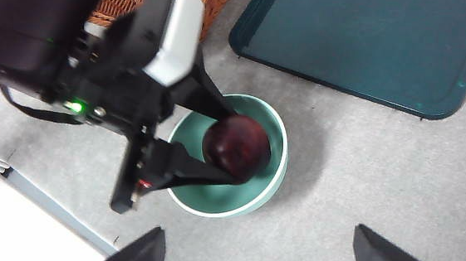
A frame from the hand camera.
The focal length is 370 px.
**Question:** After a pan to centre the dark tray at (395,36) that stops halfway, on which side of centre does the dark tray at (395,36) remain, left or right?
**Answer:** right

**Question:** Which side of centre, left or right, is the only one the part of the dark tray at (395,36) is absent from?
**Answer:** left

